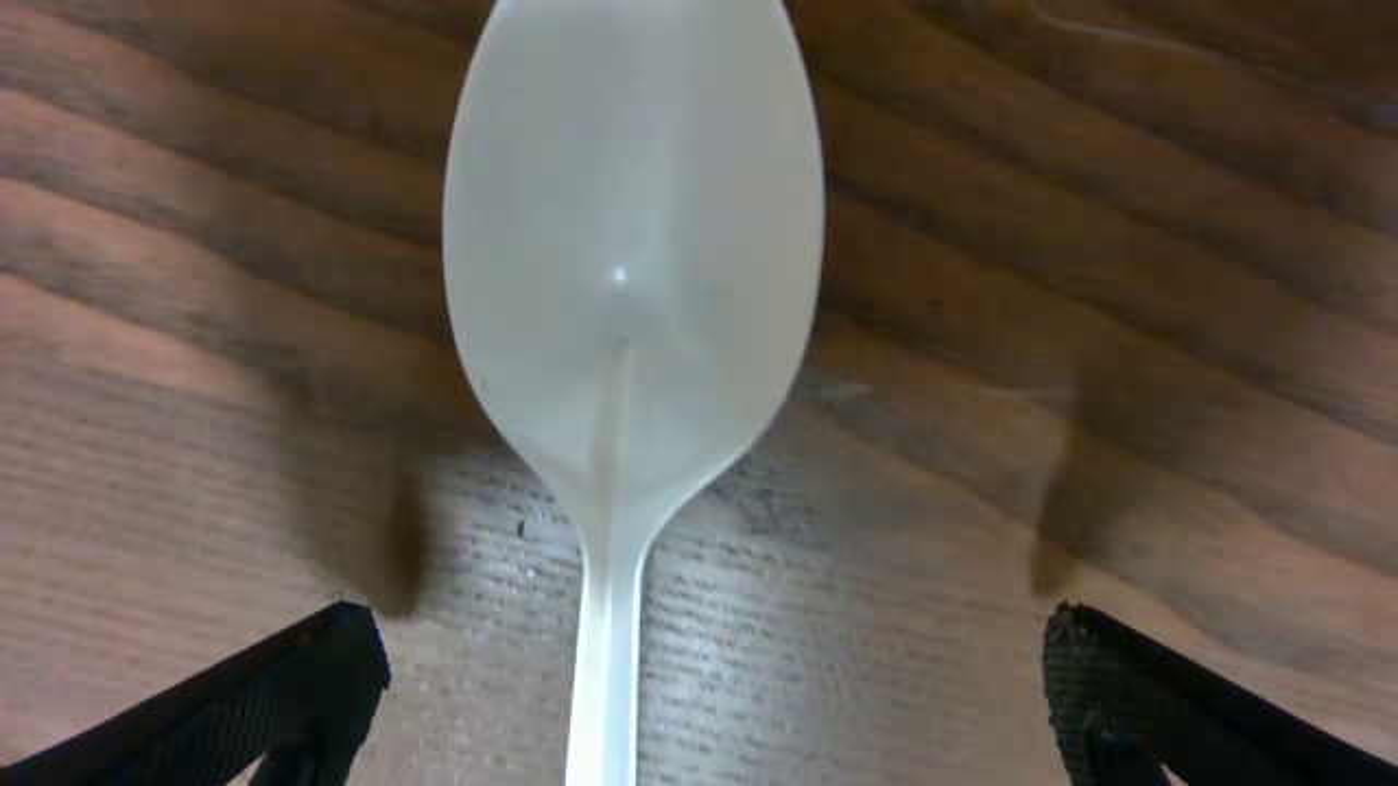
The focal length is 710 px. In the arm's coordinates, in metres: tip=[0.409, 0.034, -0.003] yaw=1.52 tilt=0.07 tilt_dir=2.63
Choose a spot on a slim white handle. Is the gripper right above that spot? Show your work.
Slim white handle: at (608, 614)
Spot straight below the gripper: (695, 603)
Error right in the image ~ -0.012 m
Error up in the image ~ 0.001 m
Image right, in the arm's axes = (cos(yaw), sin(yaw)) = (cos(1.52), sin(1.52)) = (0.051, 0.999)
Image up, in the arm's axes = (-sin(yaw), cos(yaw)) = (-0.999, 0.051)
Move = error right * image right + error up * image up = -0.012 * (0.051, 0.999) + 0.001 * (-0.999, 0.051) = (-0.002, -0.012) m
Target = tip + move = (0.409, 0.034) + (-0.002, -0.012) = (0.407, 0.022) m
Distance to move = sqrt((-0.002)**2 + (-0.012)**2) = 0.012 m
Lined up (within 0.02 m)? 0.012 < 0.02, so yes
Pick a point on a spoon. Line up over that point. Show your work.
Spoon: at (634, 225)
Spot straight below the gripper: (695, 603)
Error right in the image ~ -0.007 m
Error up in the image ~ 0.056 m
Image right, in the arm's axes = (cos(yaw), sin(yaw)) = (cos(1.52), sin(1.52)) = (0.051, 0.999)
Image up, in the arm's axes = (-sin(yaw), cos(yaw)) = (-0.999, 0.051)
Move = error right * image right + error up * image up = -0.007 * (0.051, 0.999) + 0.056 * (-0.999, 0.051) = (-0.056, -0.004) m
Target = tip + move = (0.409, 0.034) + (-0.056, -0.004) = (0.353, 0.030) m
Distance to move = sqrt((-0.056)**2 + (-0.004)**2) = 0.056 m
Already lined up (within 0.02 m)? 0.056 >= 0.02, so no
